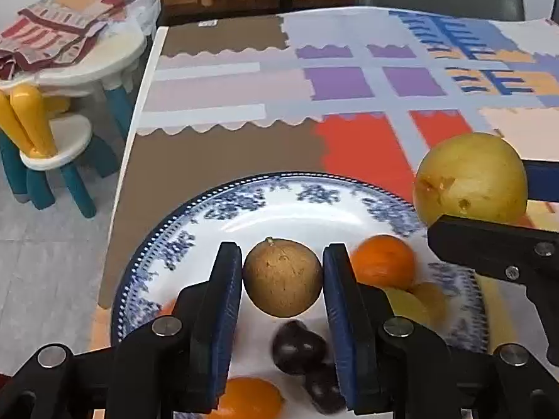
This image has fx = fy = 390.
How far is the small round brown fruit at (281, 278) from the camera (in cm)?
12.0
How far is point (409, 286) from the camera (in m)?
0.203
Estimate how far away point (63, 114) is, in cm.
114.3
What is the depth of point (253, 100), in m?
0.381
